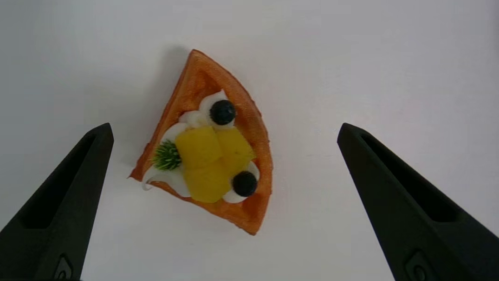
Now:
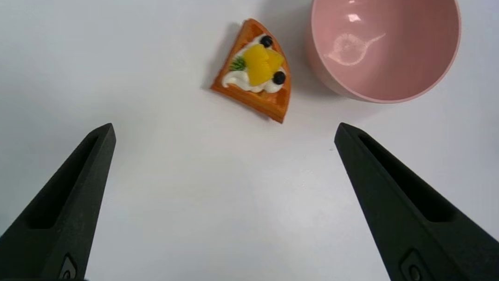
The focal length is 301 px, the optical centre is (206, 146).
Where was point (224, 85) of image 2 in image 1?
moved
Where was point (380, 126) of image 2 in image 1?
out of view
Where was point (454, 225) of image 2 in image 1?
on the gripper
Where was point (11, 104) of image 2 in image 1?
hidden
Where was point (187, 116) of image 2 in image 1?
hidden
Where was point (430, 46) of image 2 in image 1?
out of view
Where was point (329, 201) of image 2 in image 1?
out of view
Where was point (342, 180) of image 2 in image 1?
out of view
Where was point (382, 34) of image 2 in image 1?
out of view
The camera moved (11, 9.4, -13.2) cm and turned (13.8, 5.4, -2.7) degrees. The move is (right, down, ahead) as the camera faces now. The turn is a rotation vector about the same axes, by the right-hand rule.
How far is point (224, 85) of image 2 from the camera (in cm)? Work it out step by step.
In image 1: it moved, so can't triangulate
Estimated depth ~ 31.0 cm
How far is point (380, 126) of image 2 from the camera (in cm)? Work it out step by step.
In image 1: out of view, so can't triangulate
Estimated depth ~ 34.9 cm
